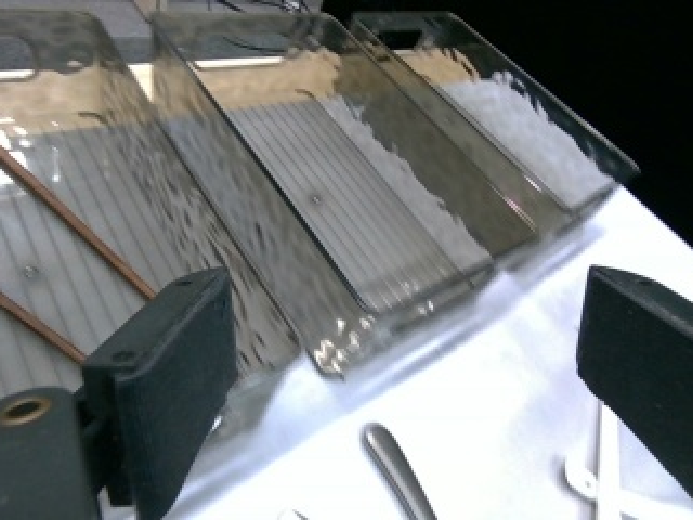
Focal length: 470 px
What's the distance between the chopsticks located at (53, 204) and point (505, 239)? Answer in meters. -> about 0.286 m
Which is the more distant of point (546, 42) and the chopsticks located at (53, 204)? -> point (546, 42)
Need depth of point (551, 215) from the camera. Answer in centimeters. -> about 34.1 cm
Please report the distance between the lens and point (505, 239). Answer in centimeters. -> about 32.2 cm
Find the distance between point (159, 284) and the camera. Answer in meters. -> about 0.277 m
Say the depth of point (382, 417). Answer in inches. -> about 10.8 in
